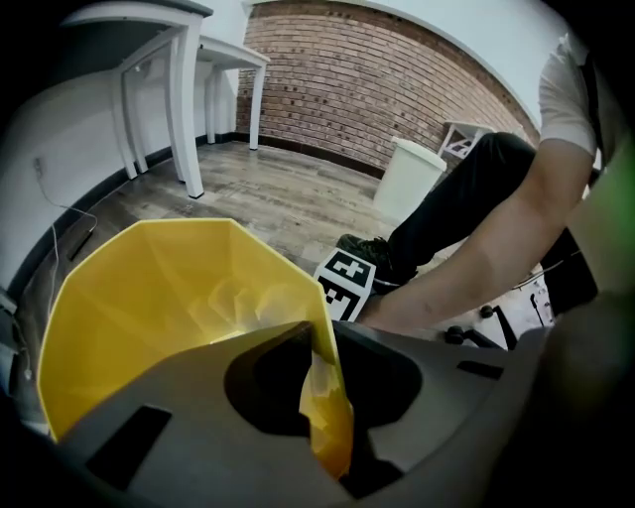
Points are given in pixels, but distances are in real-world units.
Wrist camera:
how far between the spot at pixel [329, 222] and the spot at pixel [398, 216]
Answer:
Around 48.9 cm, point to point.
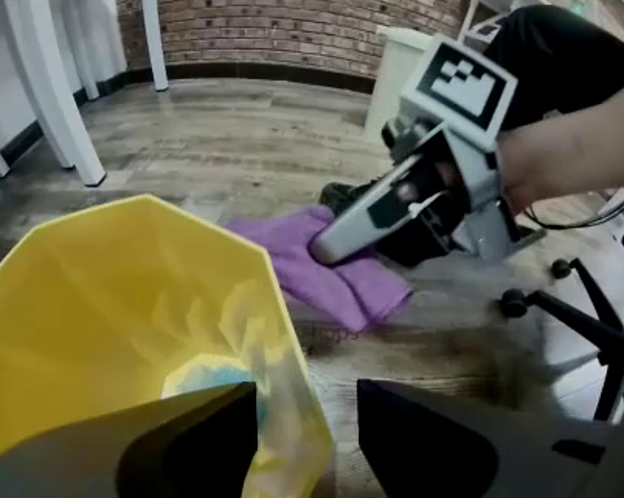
how far between the spot at pixel [362, 250] and the spot at pixel [104, 182]
Answer:
Around 77.1 cm, point to point.
